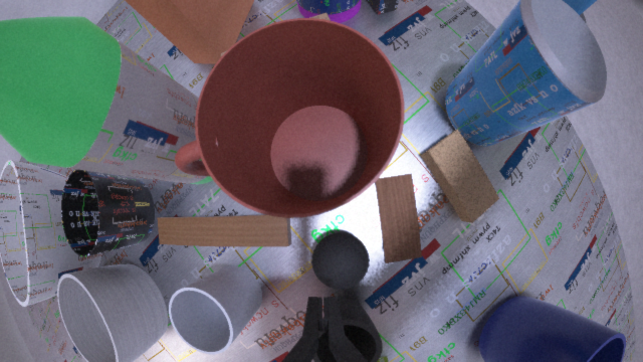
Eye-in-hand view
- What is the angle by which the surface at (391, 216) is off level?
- 0°.
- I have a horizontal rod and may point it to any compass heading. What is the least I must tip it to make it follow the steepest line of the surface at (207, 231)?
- 0°.
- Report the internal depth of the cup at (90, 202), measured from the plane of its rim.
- 0.066 m.
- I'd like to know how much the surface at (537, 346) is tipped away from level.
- 89°.
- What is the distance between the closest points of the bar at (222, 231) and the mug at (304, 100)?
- 0.012 m.
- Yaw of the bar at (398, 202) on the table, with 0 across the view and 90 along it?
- 82°.
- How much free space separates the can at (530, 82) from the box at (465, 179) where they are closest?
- 0.007 m.
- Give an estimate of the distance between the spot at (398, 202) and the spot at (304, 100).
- 0.104 m.
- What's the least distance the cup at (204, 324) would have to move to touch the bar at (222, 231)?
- 0.018 m.
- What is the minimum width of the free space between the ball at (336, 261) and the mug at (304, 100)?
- 0.021 m.
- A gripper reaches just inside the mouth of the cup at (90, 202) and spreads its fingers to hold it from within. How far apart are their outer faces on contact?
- 0.071 m.
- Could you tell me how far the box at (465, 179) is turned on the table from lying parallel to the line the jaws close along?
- 57°.
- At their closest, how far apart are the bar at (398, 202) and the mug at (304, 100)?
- 0.009 m.
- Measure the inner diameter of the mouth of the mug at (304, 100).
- 0.084 m.
